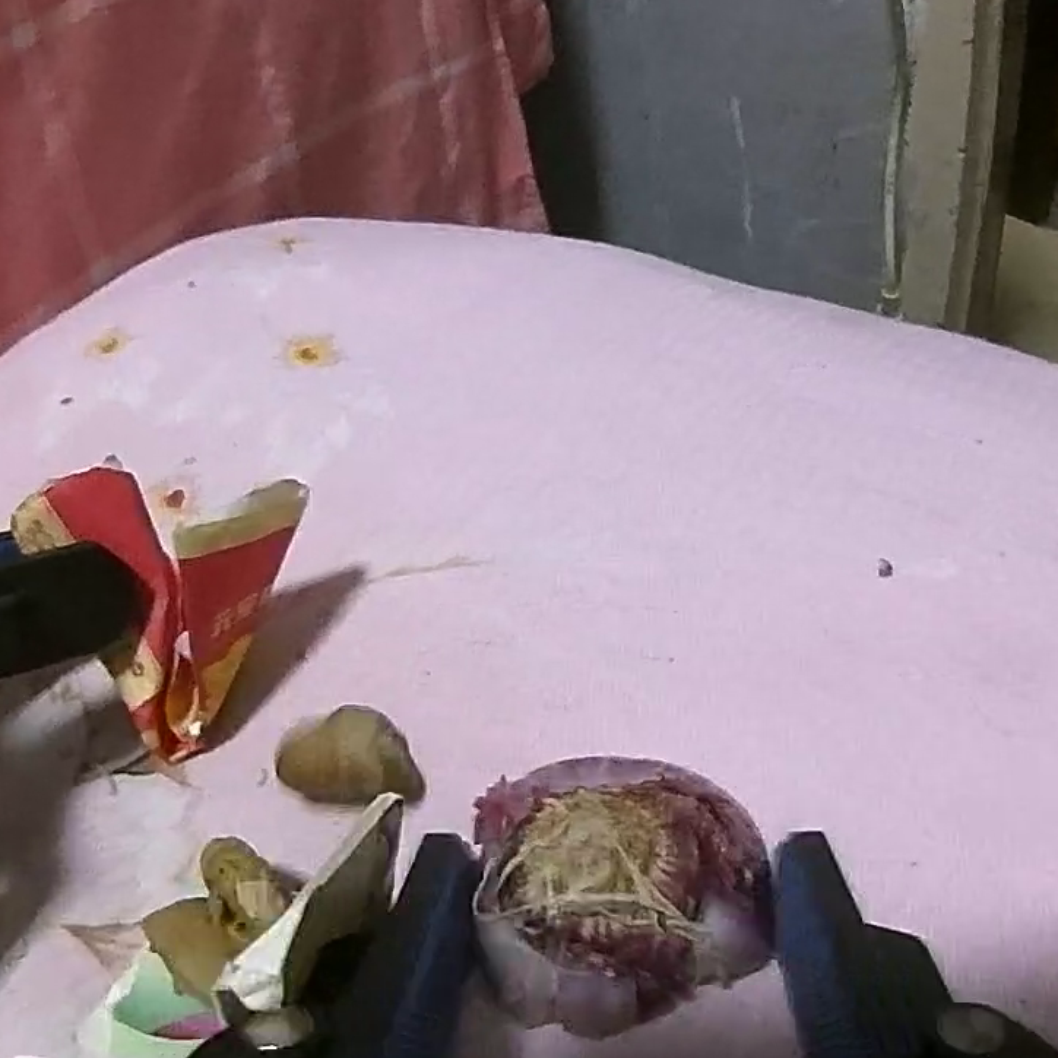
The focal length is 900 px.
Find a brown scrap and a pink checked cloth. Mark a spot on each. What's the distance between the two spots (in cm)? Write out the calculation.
Brown scrap: at (347, 750), depth: about 13.1 cm
Pink checked cloth: at (37, 19), depth: about 21.6 cm
Gap in the image plane: about 28.8 cm
Depth gap = 21.6 - 13.1 = 8.5 cm
Straight-line distance = sqrt(gap in the image plane^2 + depth gap^2) = sqrt(28.8^2 + 8.5^2) = 30.0 cm
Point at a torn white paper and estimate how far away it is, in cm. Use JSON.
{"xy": [314, 911], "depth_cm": 8.9}
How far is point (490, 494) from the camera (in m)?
0.169
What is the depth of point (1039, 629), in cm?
13.3
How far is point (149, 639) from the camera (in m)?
0.135
